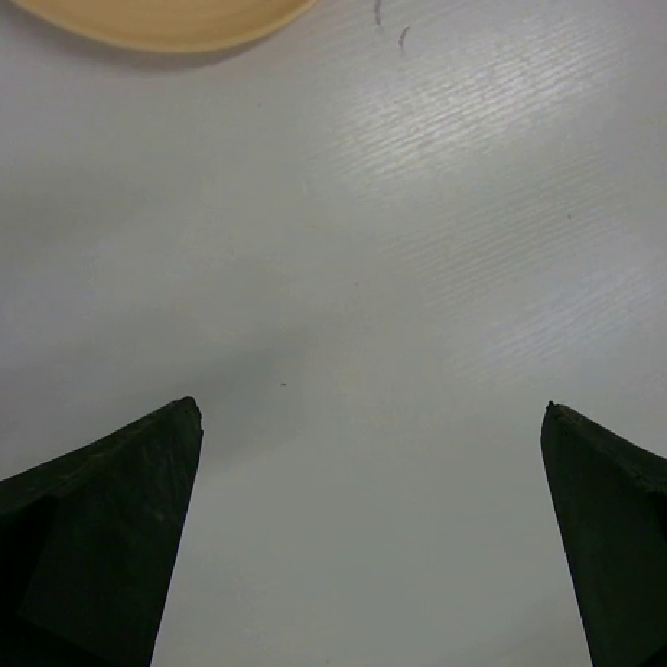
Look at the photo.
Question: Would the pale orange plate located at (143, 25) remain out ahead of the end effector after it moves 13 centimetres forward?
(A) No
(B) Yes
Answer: B

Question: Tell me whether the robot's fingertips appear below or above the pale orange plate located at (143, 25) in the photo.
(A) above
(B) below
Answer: B

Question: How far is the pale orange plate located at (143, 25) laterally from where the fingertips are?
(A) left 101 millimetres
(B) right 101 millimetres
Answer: A

